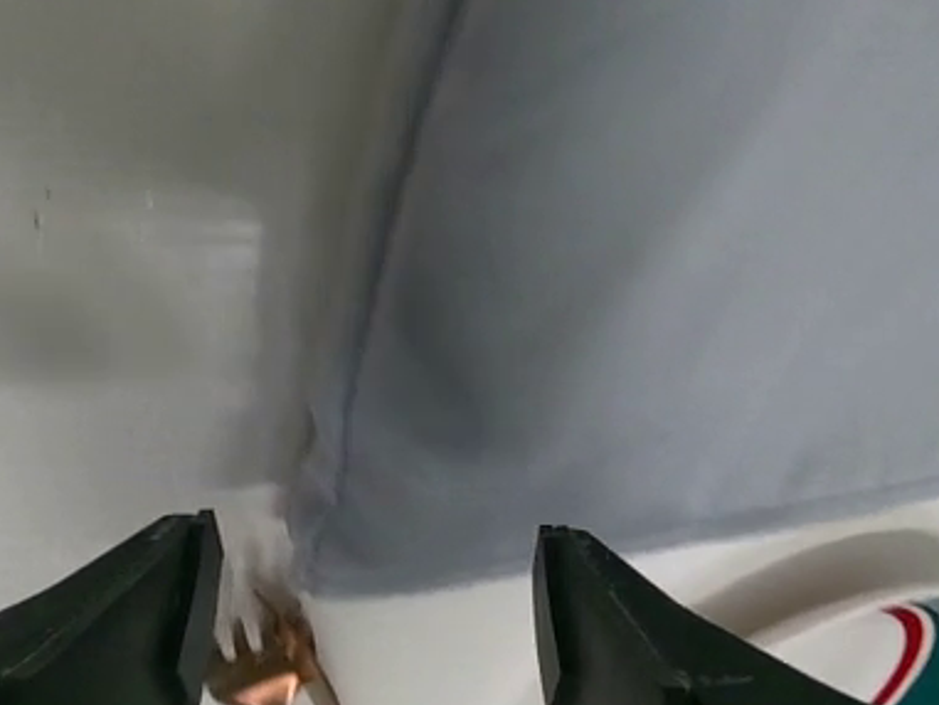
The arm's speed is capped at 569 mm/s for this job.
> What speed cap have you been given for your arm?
569 mm/s
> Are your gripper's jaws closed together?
No, they're apart.
> Can you tell me the distance from the gripper's fingers to the fork seen at (267, 686) (mm)?
about 88 millimetres
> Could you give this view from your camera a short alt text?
A grey cloth lies on a pale surface beyond two dark gripper jaws, with a copper-coloured fork near the bottom edge.
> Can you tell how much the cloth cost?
No, a photo can't show its price.
